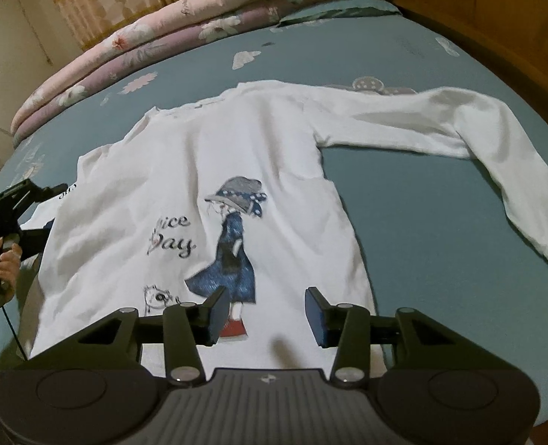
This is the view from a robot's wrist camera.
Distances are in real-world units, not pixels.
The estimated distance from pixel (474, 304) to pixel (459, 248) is 5.1 centimetres.
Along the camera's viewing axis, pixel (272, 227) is 26.0 centimetres out.
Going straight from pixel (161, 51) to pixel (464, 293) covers 114.9 centimetres.
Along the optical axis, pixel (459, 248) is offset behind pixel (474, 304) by 3.1 centimetres.
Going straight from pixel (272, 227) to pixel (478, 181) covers 22.5 centimetres.
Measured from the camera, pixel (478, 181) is 23.6 centimetres away.
